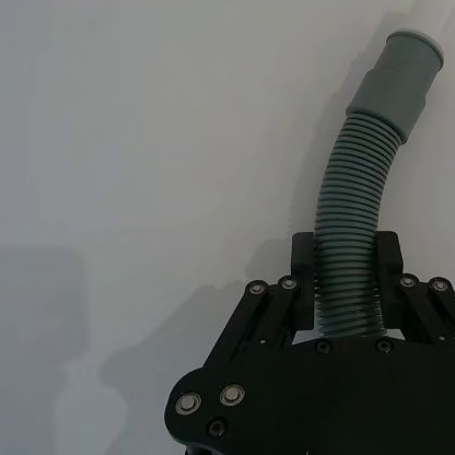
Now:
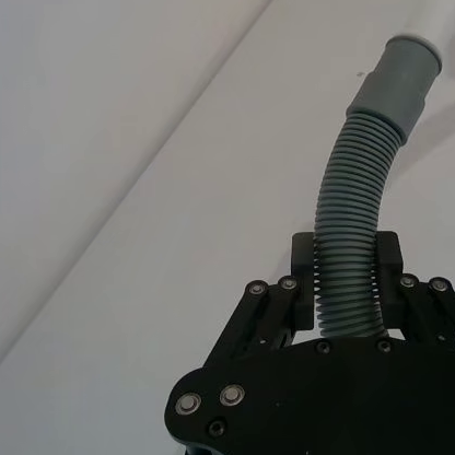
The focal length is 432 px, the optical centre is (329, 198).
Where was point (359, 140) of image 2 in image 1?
moved
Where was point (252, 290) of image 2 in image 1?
on the gripper
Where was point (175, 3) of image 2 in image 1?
out of view
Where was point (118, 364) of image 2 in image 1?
out of view
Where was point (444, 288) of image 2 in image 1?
on the gripper
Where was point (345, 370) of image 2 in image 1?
on the gripper
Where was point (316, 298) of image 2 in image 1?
moved
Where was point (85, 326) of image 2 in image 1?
out of view
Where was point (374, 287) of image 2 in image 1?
moved
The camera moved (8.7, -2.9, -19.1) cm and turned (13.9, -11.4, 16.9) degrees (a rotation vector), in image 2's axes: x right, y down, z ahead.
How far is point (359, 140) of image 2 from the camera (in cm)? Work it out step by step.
Match in image 1: it moved, so can't triangulate
Depth by eye ≈ 15.7 cm
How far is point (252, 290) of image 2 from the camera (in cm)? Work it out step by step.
Match in image 1: it moves with the camera, so can't triangulate
Depth by eye ≈ 14.4 cm
